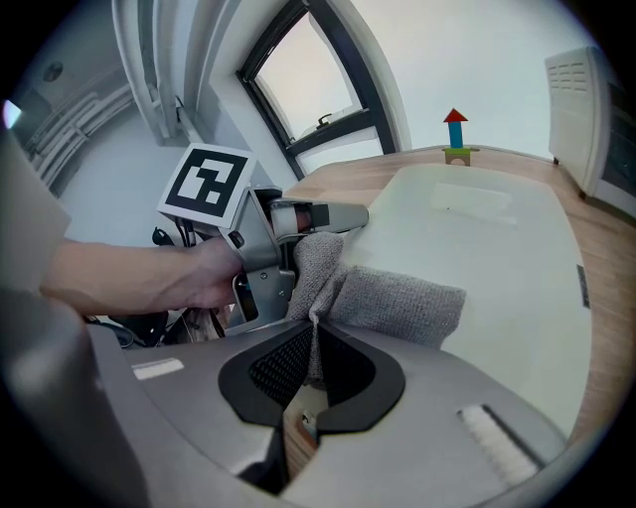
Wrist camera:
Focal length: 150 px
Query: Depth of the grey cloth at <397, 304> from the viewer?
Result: 9.3 cm.
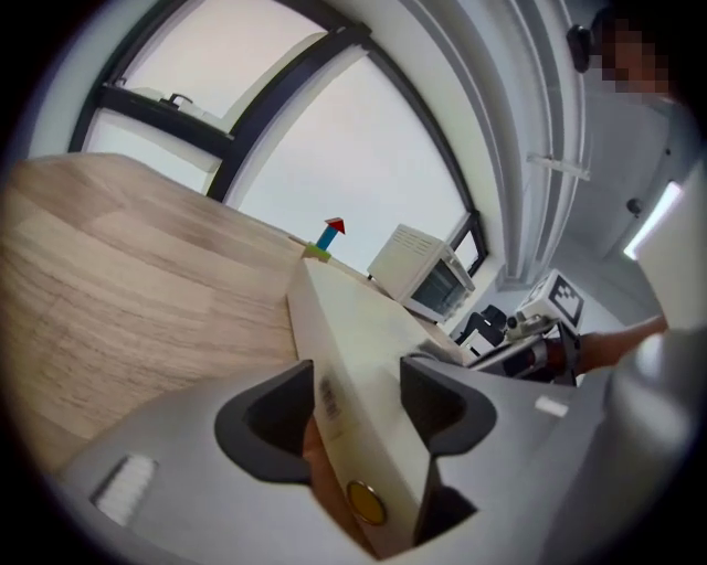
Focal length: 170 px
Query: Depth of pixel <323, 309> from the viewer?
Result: 12.3 cm.
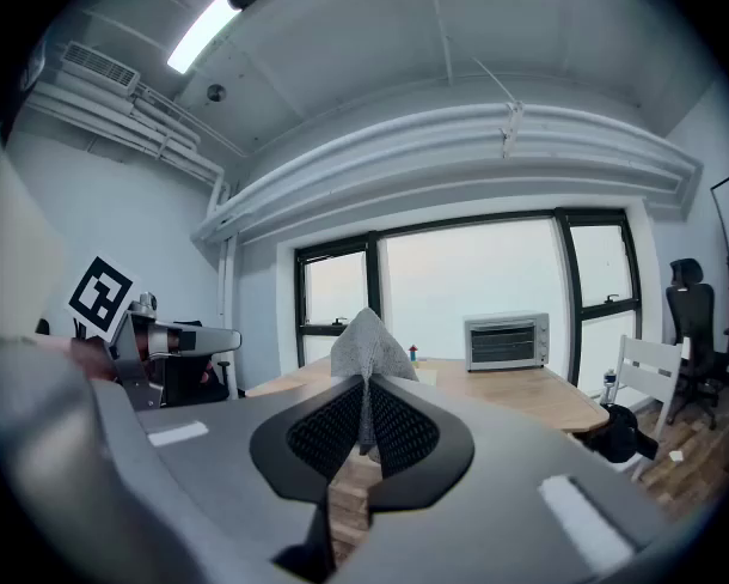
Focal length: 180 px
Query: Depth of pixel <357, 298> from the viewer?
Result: 171.6 cm.
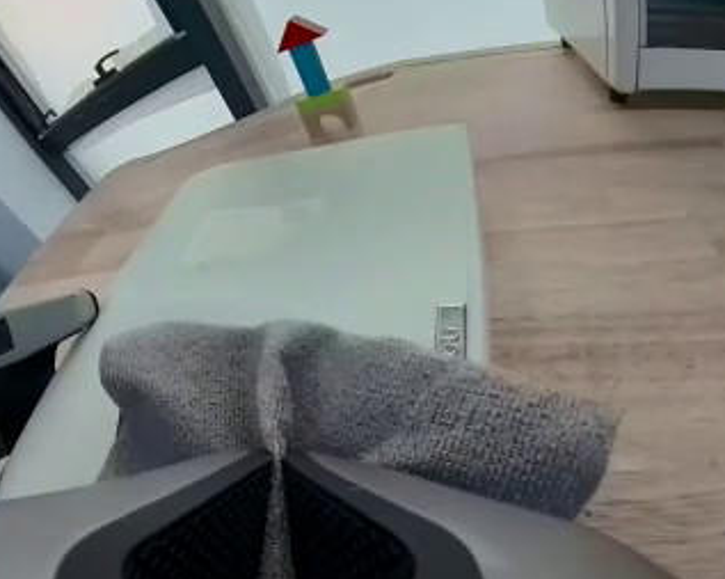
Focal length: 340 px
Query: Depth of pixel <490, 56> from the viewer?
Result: 42.3 cm.
